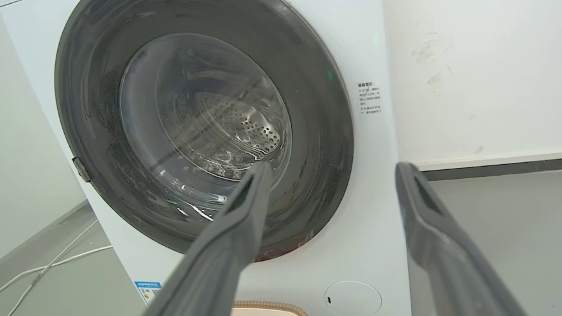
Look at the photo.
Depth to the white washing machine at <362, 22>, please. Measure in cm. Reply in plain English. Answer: Looks like 40.0 centimeters.
